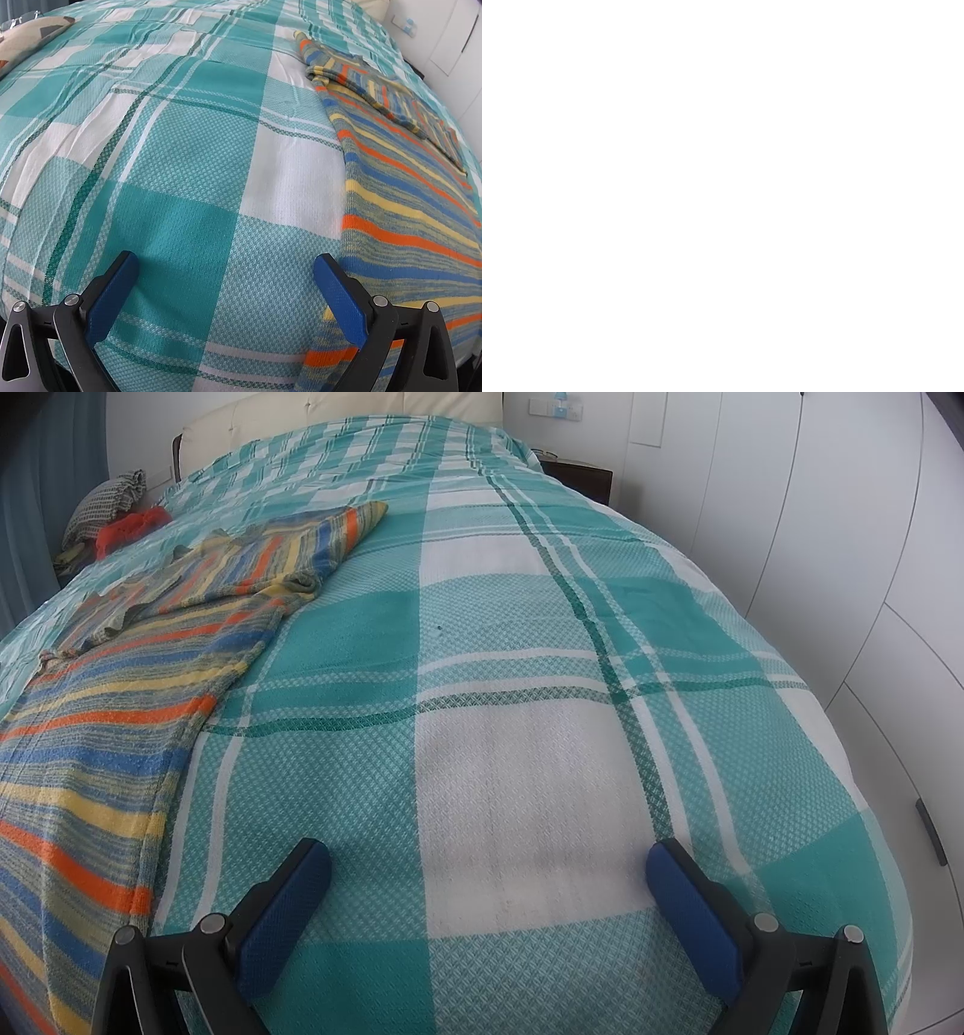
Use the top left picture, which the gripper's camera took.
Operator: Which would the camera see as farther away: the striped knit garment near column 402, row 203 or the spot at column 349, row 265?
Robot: the striped knit garment near column 402, row 203
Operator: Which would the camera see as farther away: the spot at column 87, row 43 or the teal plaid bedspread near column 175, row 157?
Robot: the spot at column 87, row 43
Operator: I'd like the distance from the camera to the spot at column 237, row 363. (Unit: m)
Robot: around 0.083m
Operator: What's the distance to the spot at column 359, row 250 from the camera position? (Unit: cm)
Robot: around 11.2cm
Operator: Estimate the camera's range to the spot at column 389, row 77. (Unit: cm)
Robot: around 31.4cm
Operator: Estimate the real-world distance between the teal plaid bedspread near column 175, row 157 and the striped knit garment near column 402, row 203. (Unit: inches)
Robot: around 7.0in
